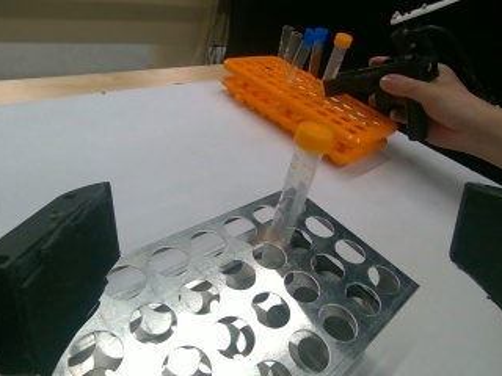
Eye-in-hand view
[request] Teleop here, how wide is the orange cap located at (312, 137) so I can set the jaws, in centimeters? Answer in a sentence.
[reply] A grasp on the orange cap located at (312, 137) requires a jaw opening of about 2.1 centimeters.
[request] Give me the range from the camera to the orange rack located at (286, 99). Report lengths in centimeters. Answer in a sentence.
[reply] The distance from the camera to the orange rack located at (286, 99) is 44.2 centimeters.
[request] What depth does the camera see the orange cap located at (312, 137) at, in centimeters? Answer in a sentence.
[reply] The orange cap located at (312, 137) appears at a camera distance of 18.8 centimeters.
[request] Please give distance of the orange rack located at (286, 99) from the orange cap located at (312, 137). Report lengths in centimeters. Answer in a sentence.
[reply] The estimated distance from the orange cap located at (312, 137) to the orange rack located at (286, 99) is 26.9 centimeters.
